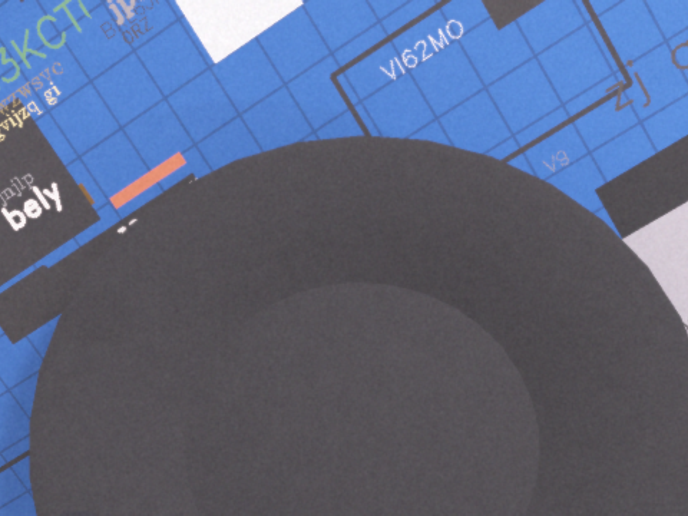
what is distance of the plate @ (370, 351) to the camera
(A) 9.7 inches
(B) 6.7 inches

(B)

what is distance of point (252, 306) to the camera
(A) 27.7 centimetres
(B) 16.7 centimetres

(B)

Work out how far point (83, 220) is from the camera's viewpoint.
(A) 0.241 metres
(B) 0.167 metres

(B)

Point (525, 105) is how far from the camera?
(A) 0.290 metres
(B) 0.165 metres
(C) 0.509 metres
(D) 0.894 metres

(B)

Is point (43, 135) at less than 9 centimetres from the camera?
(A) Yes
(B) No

(B)

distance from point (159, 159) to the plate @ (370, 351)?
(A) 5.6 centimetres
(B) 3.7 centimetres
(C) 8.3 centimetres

(C)

